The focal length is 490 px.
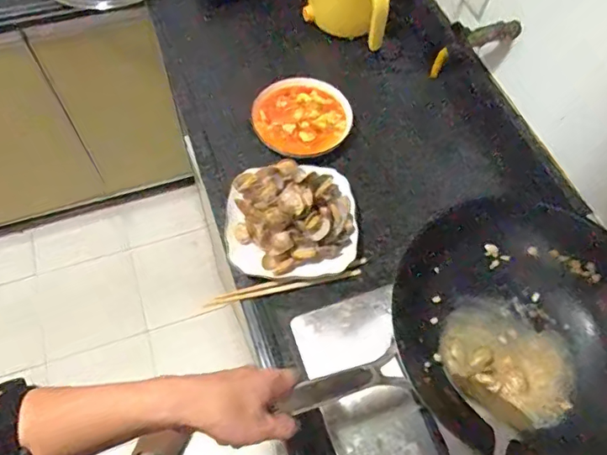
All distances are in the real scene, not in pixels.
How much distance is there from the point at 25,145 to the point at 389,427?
1.25 meters

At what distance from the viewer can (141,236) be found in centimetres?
155.2

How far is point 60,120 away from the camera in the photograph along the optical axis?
53.51 inches

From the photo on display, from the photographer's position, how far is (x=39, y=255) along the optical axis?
1.51 m

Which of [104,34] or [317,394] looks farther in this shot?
[104,34]

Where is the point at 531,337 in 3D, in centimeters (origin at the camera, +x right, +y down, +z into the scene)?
(30.0, 14.4, 64.5)

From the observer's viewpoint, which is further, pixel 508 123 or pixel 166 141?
pixel 166 141

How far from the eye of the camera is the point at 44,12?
40.93 inches

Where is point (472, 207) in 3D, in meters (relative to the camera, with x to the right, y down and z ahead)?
(0.239, -0.028, 0.695)

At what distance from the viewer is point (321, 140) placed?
0.84m

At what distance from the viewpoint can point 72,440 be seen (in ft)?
1.26

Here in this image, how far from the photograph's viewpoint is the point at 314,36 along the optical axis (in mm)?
1015

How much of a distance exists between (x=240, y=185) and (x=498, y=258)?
1.292ft

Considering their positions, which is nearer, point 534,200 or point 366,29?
point 534,200

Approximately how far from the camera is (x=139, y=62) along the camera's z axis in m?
1.24

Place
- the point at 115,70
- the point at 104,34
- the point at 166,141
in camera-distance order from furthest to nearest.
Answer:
the point at 166,141, the point at 115,70, the point at 104,34

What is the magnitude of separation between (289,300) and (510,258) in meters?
0.32

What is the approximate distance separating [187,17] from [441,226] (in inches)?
31.73

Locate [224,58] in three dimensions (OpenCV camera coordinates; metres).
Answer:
(-0.192, -0.414, 1.199)

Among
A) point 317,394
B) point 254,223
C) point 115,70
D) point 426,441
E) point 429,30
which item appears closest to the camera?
point 317,394

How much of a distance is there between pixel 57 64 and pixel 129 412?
1.06 metres

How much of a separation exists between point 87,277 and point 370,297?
110.6cm

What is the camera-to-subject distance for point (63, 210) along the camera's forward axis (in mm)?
1548
